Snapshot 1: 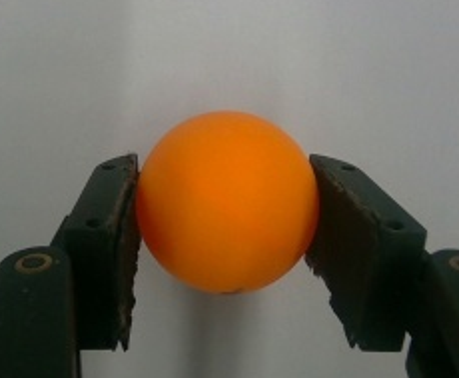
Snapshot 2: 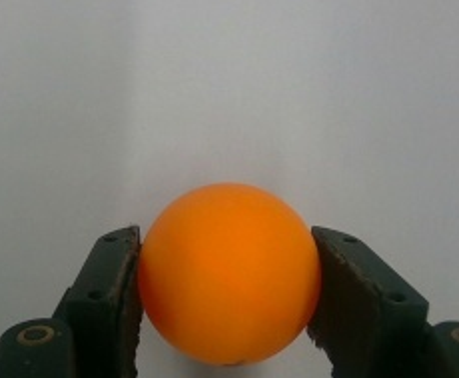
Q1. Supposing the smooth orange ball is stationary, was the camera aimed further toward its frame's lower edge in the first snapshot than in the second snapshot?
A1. Yes.

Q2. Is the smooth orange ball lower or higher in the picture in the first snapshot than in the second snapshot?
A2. Higher.

